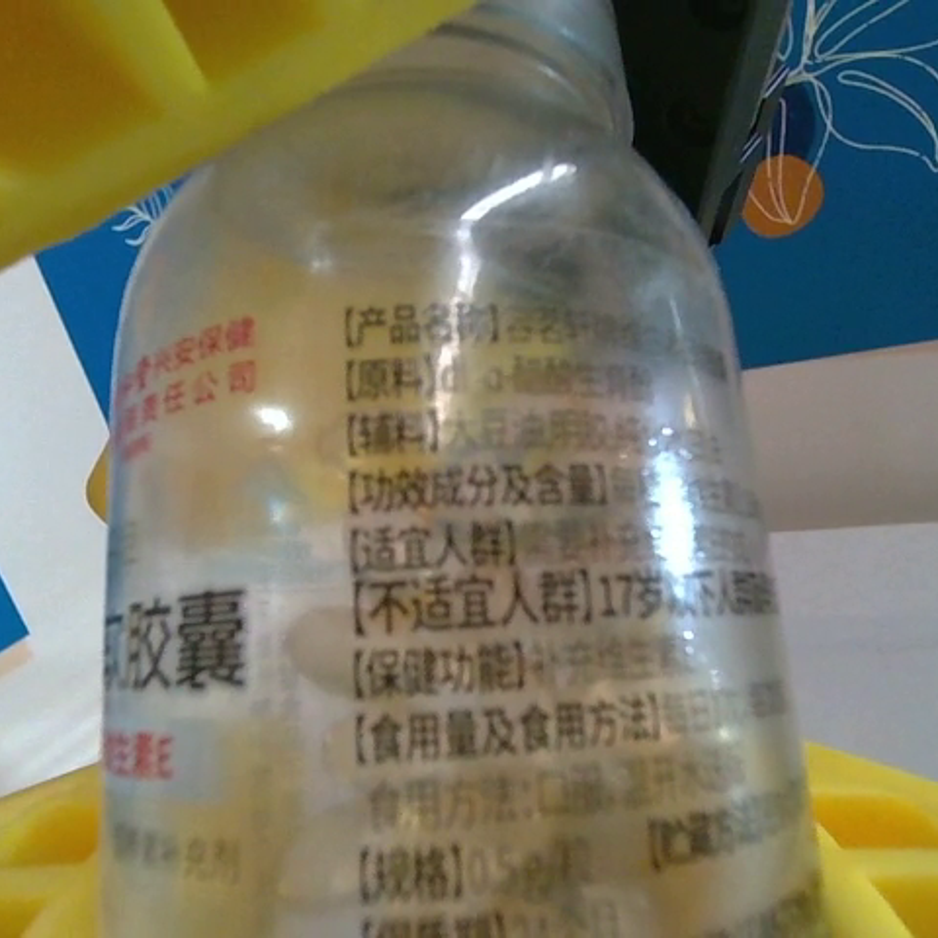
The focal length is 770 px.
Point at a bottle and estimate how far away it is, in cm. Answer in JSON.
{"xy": [446, 665], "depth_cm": 4.5}
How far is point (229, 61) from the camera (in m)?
0.041
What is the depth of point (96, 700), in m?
0.579
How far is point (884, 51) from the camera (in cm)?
52.6
